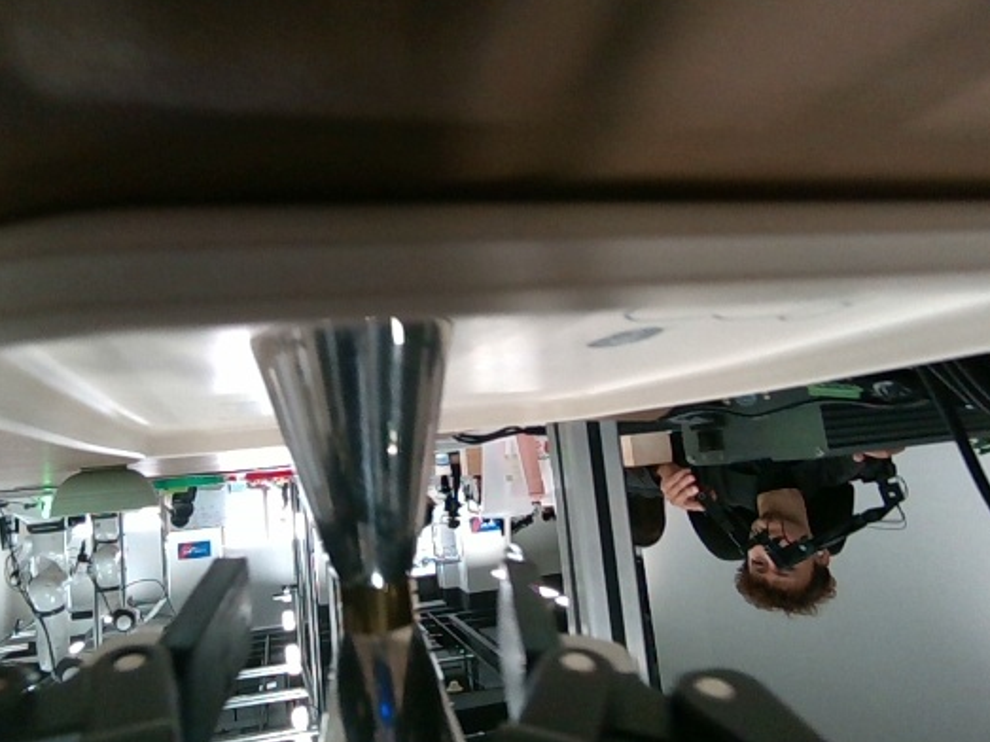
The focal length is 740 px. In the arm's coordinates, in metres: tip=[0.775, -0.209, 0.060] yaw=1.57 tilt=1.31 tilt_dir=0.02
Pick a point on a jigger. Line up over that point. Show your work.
Jigger: pixel (356, 387)
Going straight down, the gripper lands at: (344, 349)
Offset right in the picture ~ 0.008 m
Offset up in the picture ~ 0.069 m (as if seen from straight overhead; perspective puts the point's pixel below the landing spot)
Picture right, in the arm's axes = (cos(yaw), sin(yaw)) = (cos(1.57), sin(1.57)) = (0.001, 1.000)
Picture up, in the arm's axes = (-sin(yaw), cos(yaw)) = (-1.000, 0.001)
Move = offset right * picture right + offset up * picture up = 0.008 * (0.001, 1.000) + 0.069 * (-1.000, 0.001) = (-0.069, 0.008) m
Target = tip + move = (0.775, -0.209) + (-0.069, 0.008) = (0.706, -0.201) m
Length of the move = sqrt((-0.069)**2 + 0.008**2) = 0.069 m
Already lined up (within 0.02 m)? 0.069 >= 0.02, so no
